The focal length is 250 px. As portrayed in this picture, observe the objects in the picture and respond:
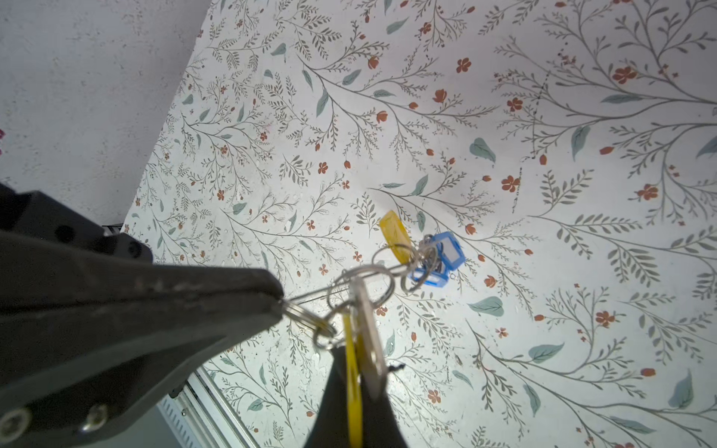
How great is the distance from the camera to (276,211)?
0.390 metres

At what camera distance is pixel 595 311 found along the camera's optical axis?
235 millimetres

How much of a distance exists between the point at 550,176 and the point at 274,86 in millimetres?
399

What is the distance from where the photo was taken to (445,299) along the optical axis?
286mm

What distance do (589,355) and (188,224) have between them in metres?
0.594

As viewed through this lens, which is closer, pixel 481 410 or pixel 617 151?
pixel 617 151

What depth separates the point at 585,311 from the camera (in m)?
0.238

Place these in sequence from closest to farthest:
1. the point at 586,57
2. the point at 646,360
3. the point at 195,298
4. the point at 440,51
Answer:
1. the point at 195,298
2. the point at 646,360
3. the point at 586,57
4. the point at 440,51

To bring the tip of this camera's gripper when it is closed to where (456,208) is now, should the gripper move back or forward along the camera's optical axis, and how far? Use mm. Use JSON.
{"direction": "forward", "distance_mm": 194}

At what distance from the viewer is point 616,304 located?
0.752 feet

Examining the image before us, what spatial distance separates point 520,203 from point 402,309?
0.172 m

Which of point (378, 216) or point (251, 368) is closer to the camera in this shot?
point (378, 216)

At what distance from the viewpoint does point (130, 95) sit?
51.3 centimetres

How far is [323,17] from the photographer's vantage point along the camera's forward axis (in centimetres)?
38.0

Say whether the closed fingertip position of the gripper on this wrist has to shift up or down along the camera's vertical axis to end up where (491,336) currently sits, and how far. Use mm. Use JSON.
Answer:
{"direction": "down", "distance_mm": 68}

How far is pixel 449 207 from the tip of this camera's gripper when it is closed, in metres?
0.234

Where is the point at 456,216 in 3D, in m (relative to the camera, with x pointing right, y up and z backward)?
(0.115, 0.001, -0.288)

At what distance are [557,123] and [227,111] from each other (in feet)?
1.595

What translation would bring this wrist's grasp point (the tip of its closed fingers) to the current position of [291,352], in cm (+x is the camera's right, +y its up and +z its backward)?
(-9.2, -13.1, -26.7)

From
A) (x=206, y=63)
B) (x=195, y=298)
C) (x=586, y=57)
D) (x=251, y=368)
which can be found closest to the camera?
(x=195, y=298)

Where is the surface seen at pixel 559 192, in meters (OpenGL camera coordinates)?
(0.204, 0.024, -0.252)

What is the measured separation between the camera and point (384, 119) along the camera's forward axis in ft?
1.086

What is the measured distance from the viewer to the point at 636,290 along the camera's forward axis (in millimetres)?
225

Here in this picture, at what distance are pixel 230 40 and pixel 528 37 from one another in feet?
1.553

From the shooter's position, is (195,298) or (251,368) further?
(251,368)

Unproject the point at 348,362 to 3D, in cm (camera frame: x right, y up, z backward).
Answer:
(-0.3, -4.4, -8.1)

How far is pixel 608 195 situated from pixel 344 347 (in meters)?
0.291
